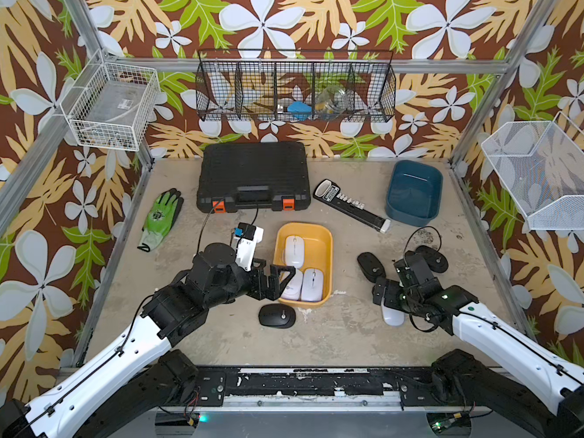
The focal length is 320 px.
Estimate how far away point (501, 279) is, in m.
0.966
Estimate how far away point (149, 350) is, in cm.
47.8
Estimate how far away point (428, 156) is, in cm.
126.5
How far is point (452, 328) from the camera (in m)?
0.584
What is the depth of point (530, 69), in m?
0.894
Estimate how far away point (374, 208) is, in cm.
109.0
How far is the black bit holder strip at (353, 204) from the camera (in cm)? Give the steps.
True span ≈ 27.2 cm
Edges: (316, 186), (390, 223)
Apparent span = √((390 - 316)² + (223 - 186)²) = 83 px
Depth = focal length · true span / apparent span = 320 · 27.2 / 83 = 104.9 cm
